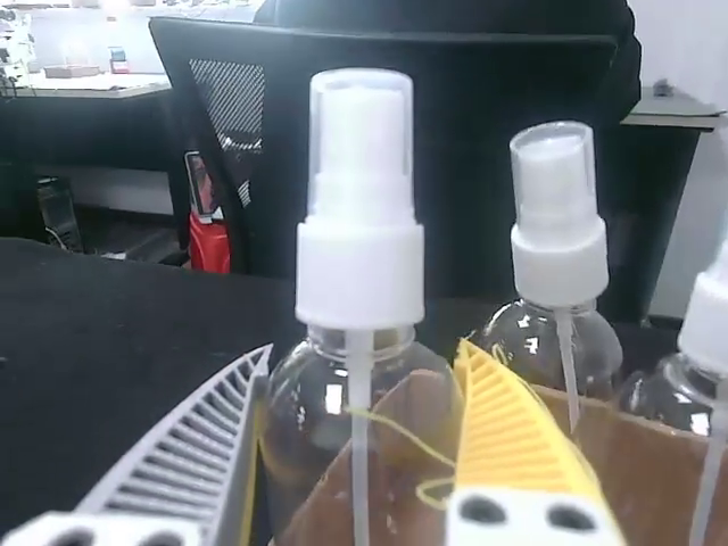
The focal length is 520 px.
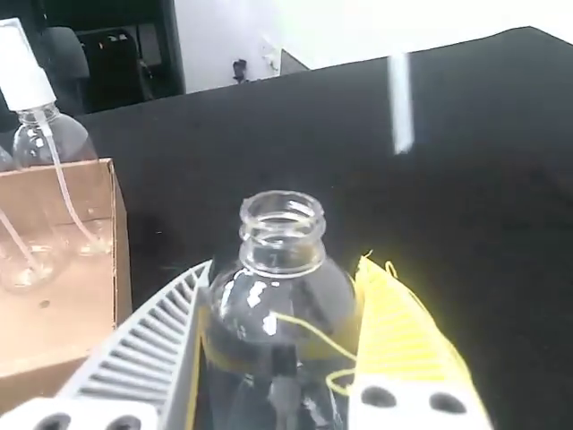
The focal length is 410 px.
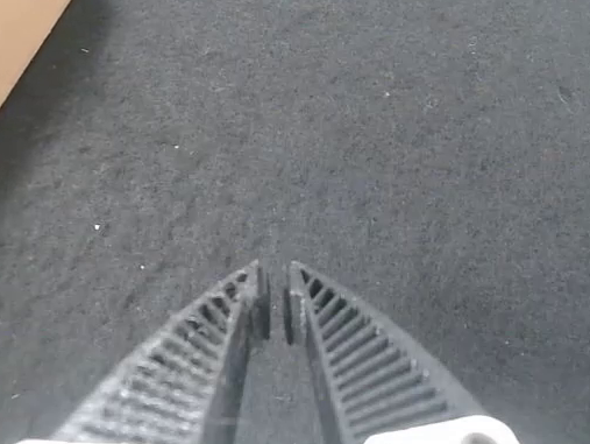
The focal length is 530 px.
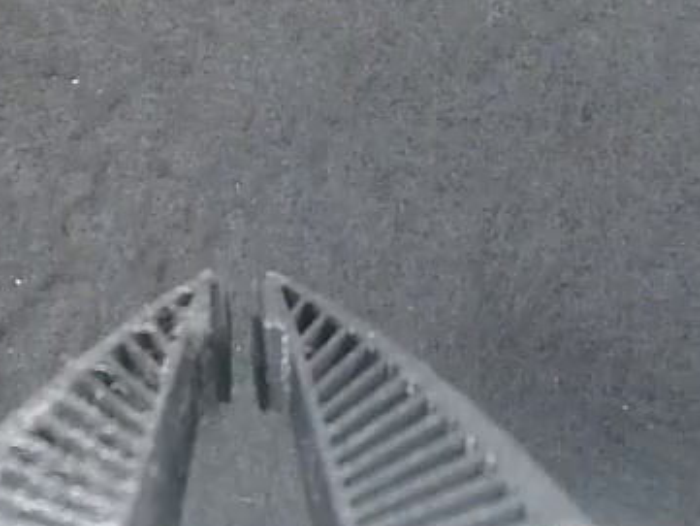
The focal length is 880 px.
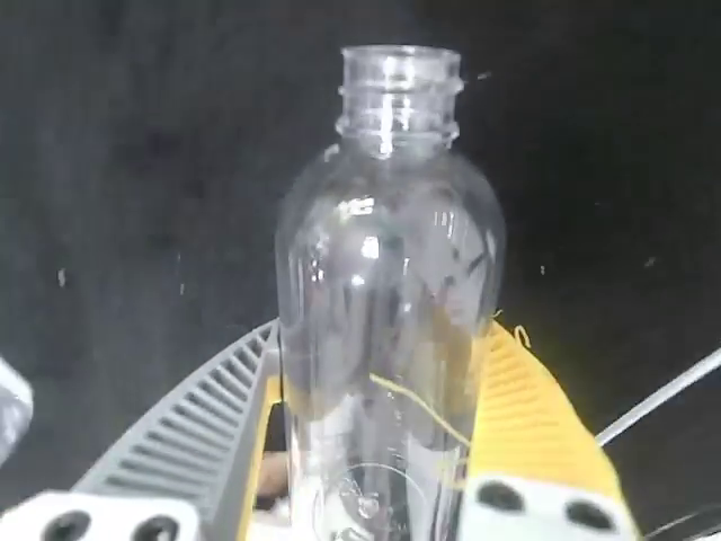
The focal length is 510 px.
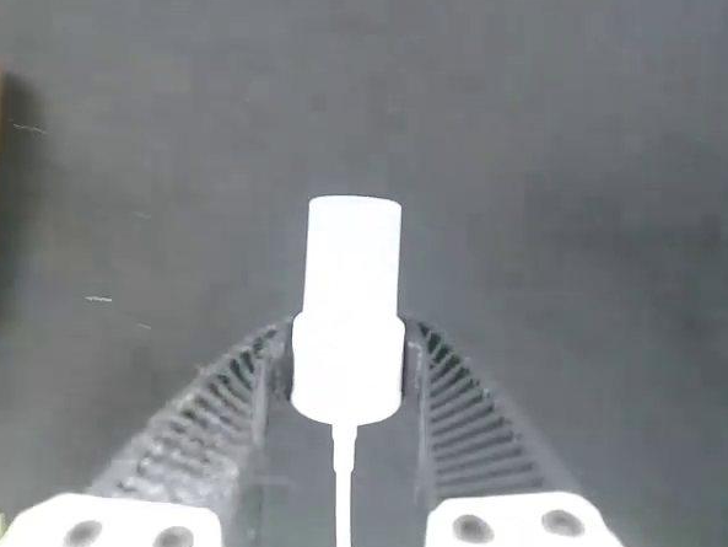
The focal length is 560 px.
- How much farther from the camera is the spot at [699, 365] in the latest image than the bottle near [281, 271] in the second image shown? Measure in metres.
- 0.137 m
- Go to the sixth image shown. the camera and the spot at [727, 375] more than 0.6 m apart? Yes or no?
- no
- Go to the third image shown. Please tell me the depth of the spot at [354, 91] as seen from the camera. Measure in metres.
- 0.225 m
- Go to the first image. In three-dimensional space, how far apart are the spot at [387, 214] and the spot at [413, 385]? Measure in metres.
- 0.033 m
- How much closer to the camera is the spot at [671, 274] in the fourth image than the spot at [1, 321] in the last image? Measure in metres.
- 0.070 m
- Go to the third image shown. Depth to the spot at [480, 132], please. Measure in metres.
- 0.212 m
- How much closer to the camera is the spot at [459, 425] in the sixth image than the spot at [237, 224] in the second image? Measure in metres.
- 0.242 m
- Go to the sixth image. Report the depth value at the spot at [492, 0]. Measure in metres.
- 0.259 m
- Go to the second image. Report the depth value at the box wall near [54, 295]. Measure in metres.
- 0.280 m
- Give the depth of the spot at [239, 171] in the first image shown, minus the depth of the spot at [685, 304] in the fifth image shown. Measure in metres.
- 0.447 m
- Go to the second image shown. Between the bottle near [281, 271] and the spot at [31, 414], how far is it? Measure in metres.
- 0.058 m
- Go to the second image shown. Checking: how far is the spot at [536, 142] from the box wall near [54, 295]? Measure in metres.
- 0.478 m
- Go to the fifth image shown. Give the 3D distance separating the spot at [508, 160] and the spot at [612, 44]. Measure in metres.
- 0.032 m
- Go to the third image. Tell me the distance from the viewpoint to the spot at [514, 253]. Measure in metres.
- 0.190 m
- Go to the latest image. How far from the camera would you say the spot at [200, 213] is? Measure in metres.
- 0.262 m
